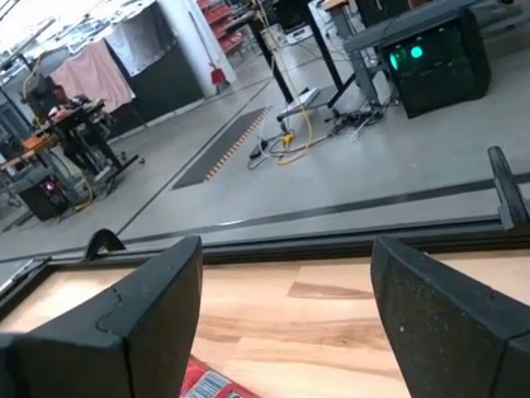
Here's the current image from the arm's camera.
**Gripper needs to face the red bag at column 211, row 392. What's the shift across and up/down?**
In the wrist camera view, aligning the jaws with the red bag at column 211, row 392 takes a move of 4.3 centimetres left and 21.1 centimetres down.

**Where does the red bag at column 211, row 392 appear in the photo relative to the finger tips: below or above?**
In the photo, the red bag at column 211, row 392 is below the finger tips.

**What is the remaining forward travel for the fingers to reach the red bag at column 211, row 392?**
In the gripper's forward direction, the gap from the tips to the red bag at column 211, row 392 measures 14.8 centimetres.

